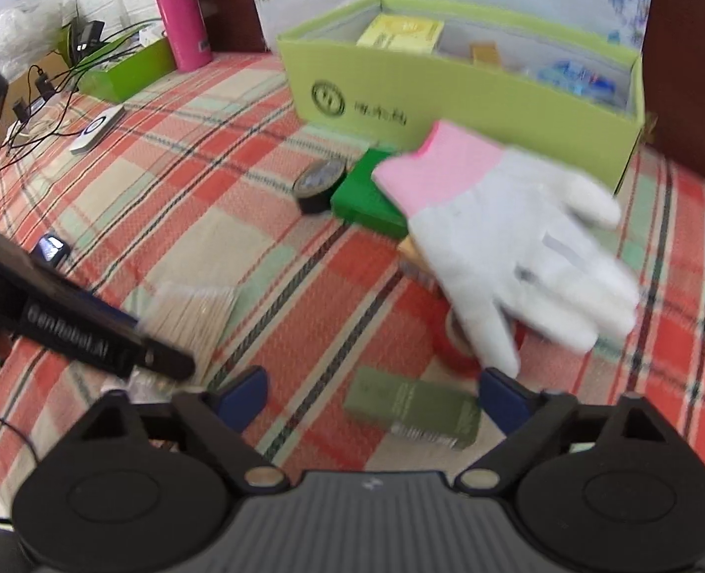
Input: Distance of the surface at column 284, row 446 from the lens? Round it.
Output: approximately 17cm
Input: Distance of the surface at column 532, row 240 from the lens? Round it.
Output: approximately 17cm
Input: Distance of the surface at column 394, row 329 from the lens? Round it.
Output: approximately 19cm
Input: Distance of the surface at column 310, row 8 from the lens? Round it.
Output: approximately 36cm
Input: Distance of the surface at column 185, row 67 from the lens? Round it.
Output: approximately 48cm
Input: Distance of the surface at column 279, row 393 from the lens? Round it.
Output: approximately 18cm
